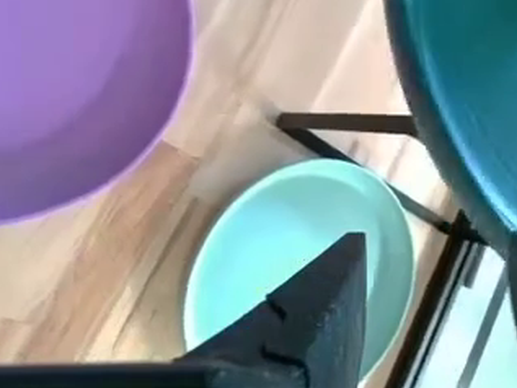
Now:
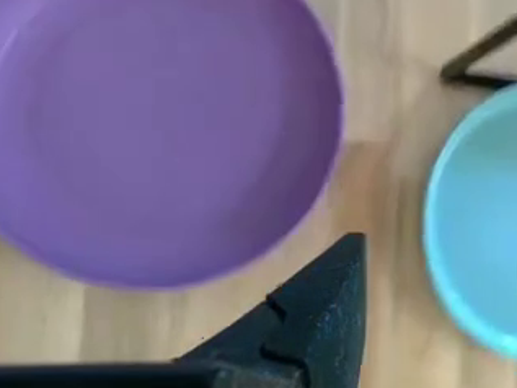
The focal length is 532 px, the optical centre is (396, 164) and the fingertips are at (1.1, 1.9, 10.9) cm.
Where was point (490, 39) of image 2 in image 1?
[330, 116]
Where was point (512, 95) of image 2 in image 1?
[331, 166]
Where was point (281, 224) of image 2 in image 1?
[51, 195]
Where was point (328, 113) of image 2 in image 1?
[158, 105]
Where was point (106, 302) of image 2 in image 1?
out of view
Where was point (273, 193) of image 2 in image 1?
[57, 157]
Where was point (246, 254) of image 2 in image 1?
[0, 213]
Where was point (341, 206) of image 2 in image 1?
[123, 199]
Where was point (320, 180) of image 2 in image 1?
[117, 167]
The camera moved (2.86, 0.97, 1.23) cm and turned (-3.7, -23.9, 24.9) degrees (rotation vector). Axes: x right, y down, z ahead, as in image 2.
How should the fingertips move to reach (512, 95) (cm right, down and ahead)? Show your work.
In image 1: (331, 166)
Lens distortion: small
Corrected for the turn = (331, 166) rotated by (3.7, 23.9, -24.9) degrees = (550, 110)
Shift in x = 550 − 512 = 38 px
Pixels from centre = 550 − 396 = 154 px
Depth = (focal length × move right − pixels from centre × move ahead) ÷ shift = (532 × 2.86 − 154 × 1.23) ÷ 38 = (1521.52 − 189.42) ÷ 38 = 1332.1 ÷ 38 = 35.1 cm
Right of the camera = (x − centre x) × depth ÷ focal length = (512 − 396) × 35.1 ÷ 532 = 7.7 cm
Down from the camera = (y − centre y) × depth ÷ focal length = (95 − 164) × 35.1 ÷ 532 = -4.6 cm
From the fingertips = (right, down, depth) − fingertips = (7.7, -4.6, 35.1) − (1.1, 1.9, 10.9) = (6.6, -6.5, 24.2) cm
Would closing now pinch that exact spot? no
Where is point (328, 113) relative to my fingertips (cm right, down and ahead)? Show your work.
In image 1: (158, 105)
Lens distortion: small
Corrected for the turn = (158, 105) rotated by (3.7, 23.9, -24.9) degrees = (378, 129)
Shift in x = 378 − 328 = 50 px
Pixels from centre = 378 − 396 = -18 px
Depth = (focal length × move right − pixels from centre × move ahead) ÷ shift = (532 × 2.86 − (-18) × 1.23) ÷ 50 = (1521.52 − (-22.14)) ÷ 50 = 1543.66 ÷ 50 = 30.9 cm
Right of the camera = (x − centre x) × depth ÷ focal length = (328 − 396) × 30.9 ÷ 532 = -3.9 cm
Down from the camera = (y − centre y) × depth ÷ focal length = (113 − 164) × 30.9 ÷ 532 = -3.0 cm
From the fingertips = (right, down, depth) − fingertips = (-3.9, -3.0, 30.9) − (1.1, 1.9, 10.9) = (-5.0, -4.9, 20.0) cm
Would closing now pinch that exact spot? no
